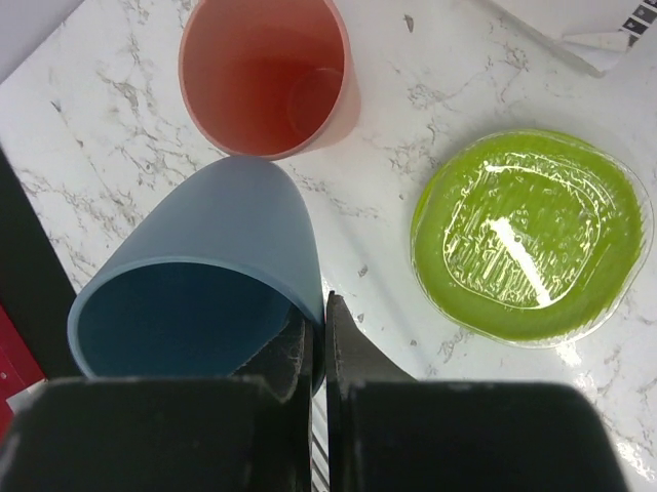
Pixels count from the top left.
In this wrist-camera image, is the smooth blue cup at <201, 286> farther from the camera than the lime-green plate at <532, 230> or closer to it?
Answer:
closer
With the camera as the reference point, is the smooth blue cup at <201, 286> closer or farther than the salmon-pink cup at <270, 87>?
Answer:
closer
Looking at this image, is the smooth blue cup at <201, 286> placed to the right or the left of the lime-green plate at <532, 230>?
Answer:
left
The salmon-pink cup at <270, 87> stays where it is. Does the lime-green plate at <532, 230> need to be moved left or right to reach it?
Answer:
left
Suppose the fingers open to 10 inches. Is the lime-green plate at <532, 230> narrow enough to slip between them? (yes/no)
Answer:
Yes.
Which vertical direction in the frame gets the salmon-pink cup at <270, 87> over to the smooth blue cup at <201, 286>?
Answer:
down
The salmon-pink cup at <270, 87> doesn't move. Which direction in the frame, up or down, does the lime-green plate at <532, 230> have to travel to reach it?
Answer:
up
